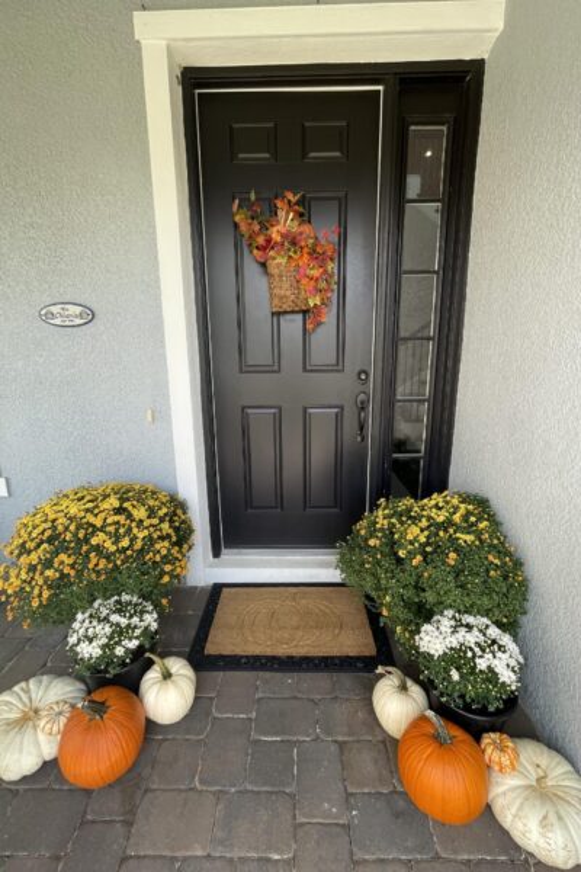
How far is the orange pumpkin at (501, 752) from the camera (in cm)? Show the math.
Endpoints: (499, 732), (499, 773)
True span: about 12.7 cm
Span in pixels = 773 - 732 = 41 px
Focal length: about 430 px
Depth = focal length * true span / span in pixels = 430 * 12.7 / 41 = 133.2 cm
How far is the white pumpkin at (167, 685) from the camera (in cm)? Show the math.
Endpoints: (168, 656), (168, 725)
True span: about 26.0 cm
Span in pixels = 725 - 656 = 69 px
Depth = focal length * true span / span in pixels = 430 * 26.0 / 69 = 162.0 cm
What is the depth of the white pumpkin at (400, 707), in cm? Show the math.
Endpoints: (378, 666), (425, 712)
True span: about 23.8 cm
Span in pixels = sqrt((425 - 378)^2 + (712 - 666)^2) = 66 px
Depth = focal length * true span / span in pixels = 430 * 23.8 / 66 = 155.1 cm
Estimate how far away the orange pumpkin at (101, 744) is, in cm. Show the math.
Endpoints: (102, 687), (101, 788)
True span: about 32.9 cm
Span in pixels = sqrt((102 - 101)^2 + (788 - 687)^2) = 101 px
Depth = focal length * true span / span in pixels = 430 * 32.9 / 101 = 140.1 cm
